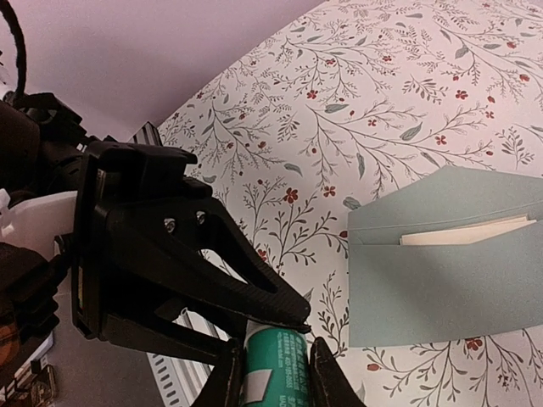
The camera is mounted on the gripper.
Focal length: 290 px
I need the depth offset of the spot at (231, 122) relative to the spot at (351, 276), please.
A: 3.7 inches
B: 16.3 inches
C: 7.8 inches
C
Tell me how far into the scene the spot at (339, 153) sits, measured from the camera.
A: 13.0 inches
B: 8.2 inches
A
The spot at (466, 47) is how far from the camera?
A: 25.3 inches
B: 12.3 inches
B
Tell me the distance between the camera and the spot at (92, 328).
A: 1.6 inches
B: 4.3 inches
C: 2.6 inches
B
How long would a straight line from the spot at (351, 276) to the spot at (92, 328) be?
A: 5.4 inches
B: 3.4 inches
C: 8.3 inches
D: 12.9 inches
C
